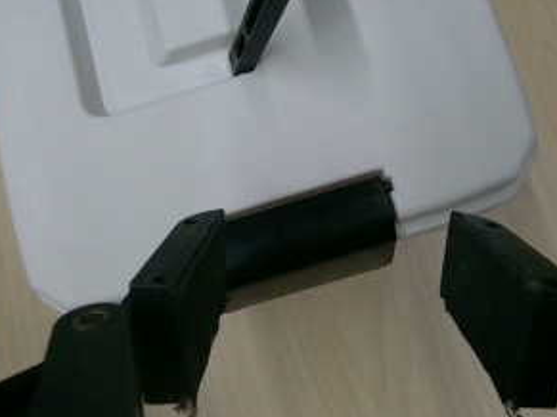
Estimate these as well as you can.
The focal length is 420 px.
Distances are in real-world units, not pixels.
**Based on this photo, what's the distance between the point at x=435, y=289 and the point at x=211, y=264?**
21.6 centimetres

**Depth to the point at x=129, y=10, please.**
14.9 centimetres

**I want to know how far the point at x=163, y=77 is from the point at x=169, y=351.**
10.4 centimetres

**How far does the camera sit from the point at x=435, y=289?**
26.5 centimetres

